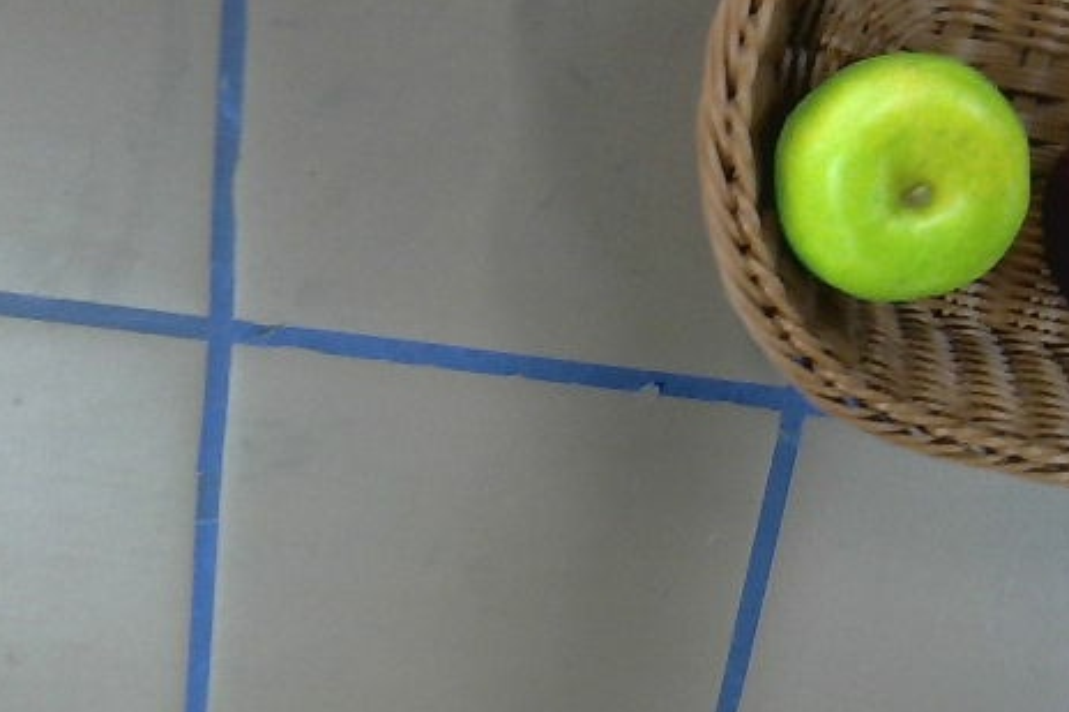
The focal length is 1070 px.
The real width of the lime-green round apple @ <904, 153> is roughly 0.08 m.
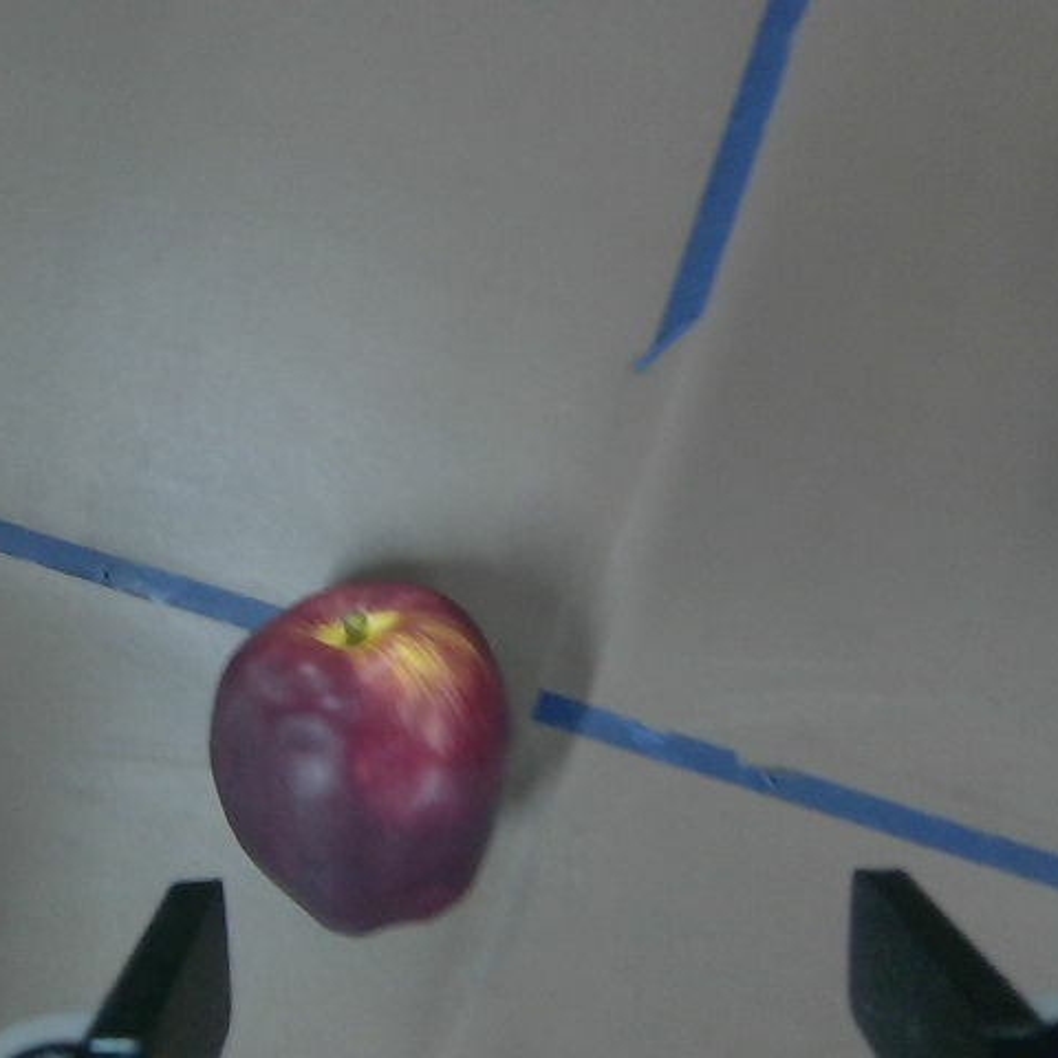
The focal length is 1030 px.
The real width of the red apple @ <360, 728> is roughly 0.07 m.
